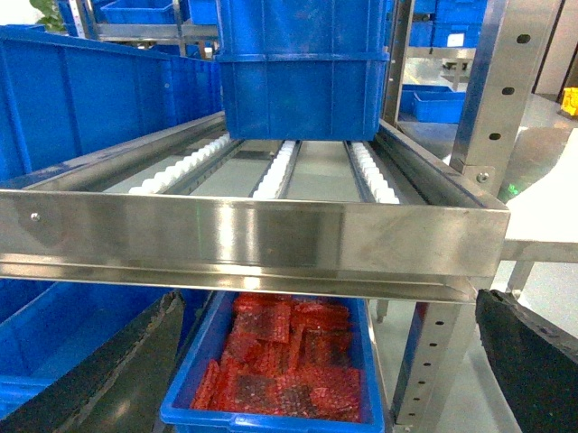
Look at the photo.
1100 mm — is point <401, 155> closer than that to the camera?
yes
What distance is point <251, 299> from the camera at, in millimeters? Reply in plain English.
In camera coordinates, point <251, 299> has a depth of 948 mm.
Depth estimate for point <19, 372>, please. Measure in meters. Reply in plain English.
Looking through the camera, point <19, 372> is about 0.797 m away.
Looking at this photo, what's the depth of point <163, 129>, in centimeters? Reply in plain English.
Point <163, 129> is at a depth of 80.1 cm.
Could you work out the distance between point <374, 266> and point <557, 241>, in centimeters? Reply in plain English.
The estimated distance from point <557, 241> to point <374, 266> is 35.1 cm.
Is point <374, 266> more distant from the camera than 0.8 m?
no
